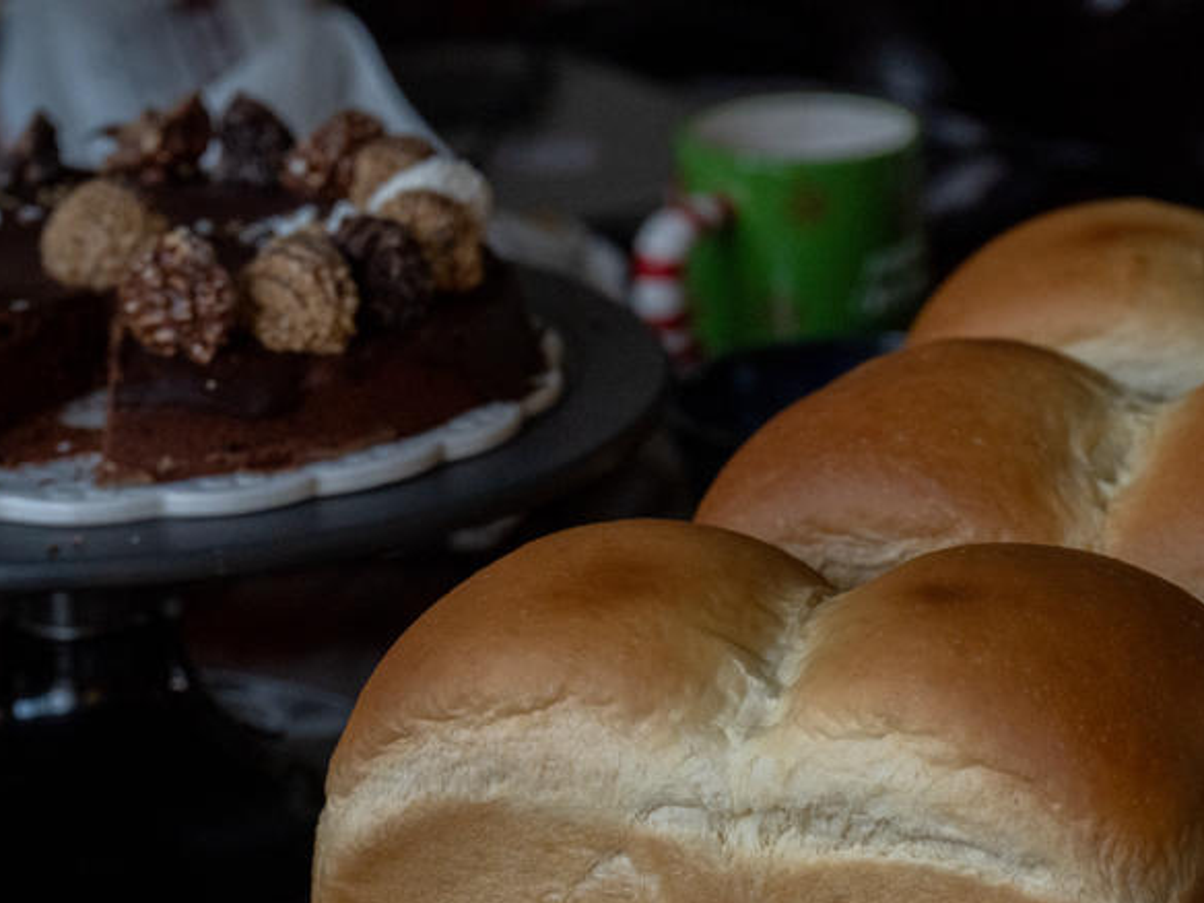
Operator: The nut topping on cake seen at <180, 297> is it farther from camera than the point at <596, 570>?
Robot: Yes
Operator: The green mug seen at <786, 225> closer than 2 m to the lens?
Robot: Yes
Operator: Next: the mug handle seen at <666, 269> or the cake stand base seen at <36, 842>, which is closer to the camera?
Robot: The cake stand base
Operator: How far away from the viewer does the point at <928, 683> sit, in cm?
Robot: About 77 cm
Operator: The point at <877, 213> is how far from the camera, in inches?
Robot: About 49 in
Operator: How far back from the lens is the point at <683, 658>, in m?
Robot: About 0.79 m
